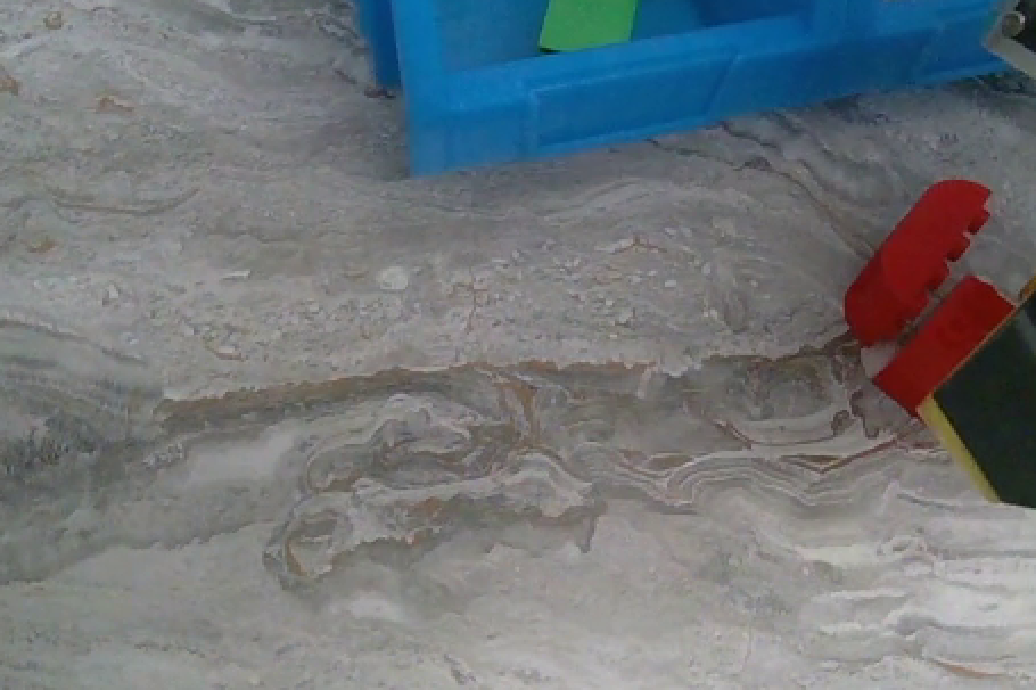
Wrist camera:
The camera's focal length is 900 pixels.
Width-wise, the red lego at column 893, row 288 comes in at 2 centimeters.
The depth of the blue bin is 30 centimeters.
The overall length of the red lego at column 893, row 288 works out to 7 centimeters.
